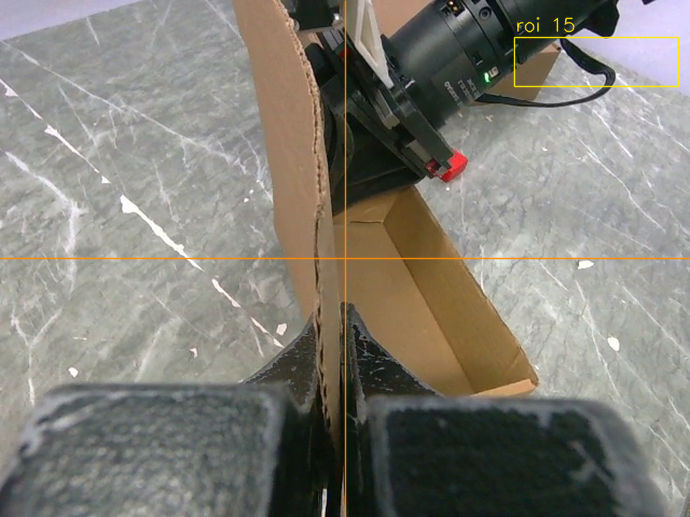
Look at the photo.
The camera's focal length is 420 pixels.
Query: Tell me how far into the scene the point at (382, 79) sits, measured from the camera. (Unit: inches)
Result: 7.9 inches.
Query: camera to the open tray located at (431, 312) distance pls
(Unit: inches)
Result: 11.7 inches.
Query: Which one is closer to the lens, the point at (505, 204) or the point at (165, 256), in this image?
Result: The point at (165, 256).
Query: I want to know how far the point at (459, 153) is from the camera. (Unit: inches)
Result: 15.5 inches.
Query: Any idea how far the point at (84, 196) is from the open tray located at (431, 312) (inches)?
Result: 11.3 inches.
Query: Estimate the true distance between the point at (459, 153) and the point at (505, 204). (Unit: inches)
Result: 2.5 inches.
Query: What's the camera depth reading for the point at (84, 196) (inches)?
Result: 13.2 inches.
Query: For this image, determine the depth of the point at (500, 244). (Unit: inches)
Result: 13.9 inches.
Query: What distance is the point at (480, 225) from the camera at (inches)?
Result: 14.3 inches.
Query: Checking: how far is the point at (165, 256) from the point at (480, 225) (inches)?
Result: 10.1 inches.
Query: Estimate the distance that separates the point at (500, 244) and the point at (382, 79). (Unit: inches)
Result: 8.0 inches.
